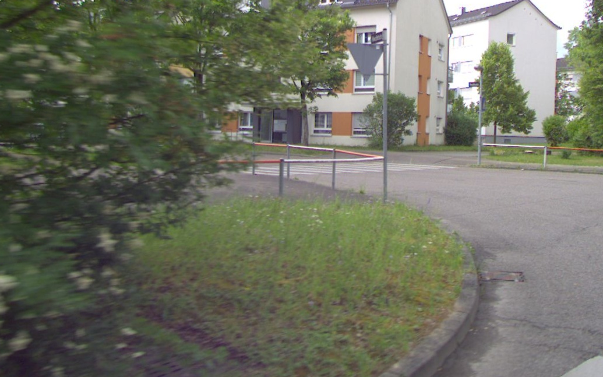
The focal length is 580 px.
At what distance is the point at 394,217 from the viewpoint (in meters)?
8.59

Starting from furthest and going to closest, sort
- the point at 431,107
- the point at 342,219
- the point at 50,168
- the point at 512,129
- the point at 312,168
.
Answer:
1. the point at 512,129
2. the point at 431,107
3. the point at 312,168
4. the point at 342,219
5. the point at 50,168

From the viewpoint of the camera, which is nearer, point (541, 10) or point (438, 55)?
point (438, 55)

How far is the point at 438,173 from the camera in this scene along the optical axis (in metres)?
20.3

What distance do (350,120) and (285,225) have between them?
3138cm

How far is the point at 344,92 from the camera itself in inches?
1496

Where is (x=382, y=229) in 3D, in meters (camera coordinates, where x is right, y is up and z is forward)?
(1.08, -0.51, 7.75)

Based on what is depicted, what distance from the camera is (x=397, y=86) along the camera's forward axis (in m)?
36.3

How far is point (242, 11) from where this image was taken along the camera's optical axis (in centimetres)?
401

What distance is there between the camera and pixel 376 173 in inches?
783

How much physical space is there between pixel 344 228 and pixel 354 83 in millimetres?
31019

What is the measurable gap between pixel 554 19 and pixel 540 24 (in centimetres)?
193

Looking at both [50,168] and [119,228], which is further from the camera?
[119,228]

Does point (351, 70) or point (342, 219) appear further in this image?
point (351, 70)

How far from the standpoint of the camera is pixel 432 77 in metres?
41.8

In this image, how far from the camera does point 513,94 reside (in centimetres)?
4827

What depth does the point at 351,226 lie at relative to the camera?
724 cm

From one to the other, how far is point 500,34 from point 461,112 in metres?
10.6

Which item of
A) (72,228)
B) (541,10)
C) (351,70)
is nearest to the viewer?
(72,228)

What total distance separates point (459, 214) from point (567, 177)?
10.4 m

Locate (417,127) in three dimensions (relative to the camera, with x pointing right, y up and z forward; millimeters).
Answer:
(8008, 4052, 39741)

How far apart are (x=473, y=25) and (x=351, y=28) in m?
28.8

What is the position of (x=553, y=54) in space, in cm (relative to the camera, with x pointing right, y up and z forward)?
(2807, 1431, 6335)
